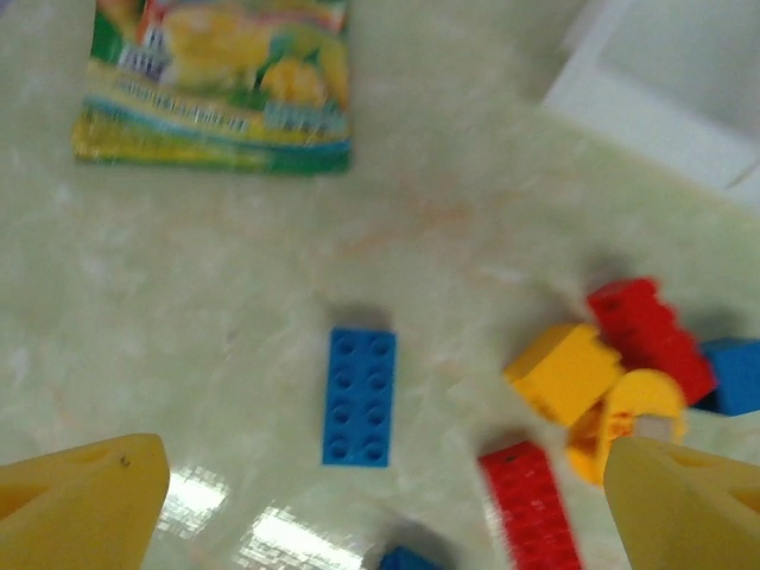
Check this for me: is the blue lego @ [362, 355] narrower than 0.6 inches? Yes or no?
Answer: no
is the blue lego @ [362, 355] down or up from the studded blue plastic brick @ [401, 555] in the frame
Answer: up
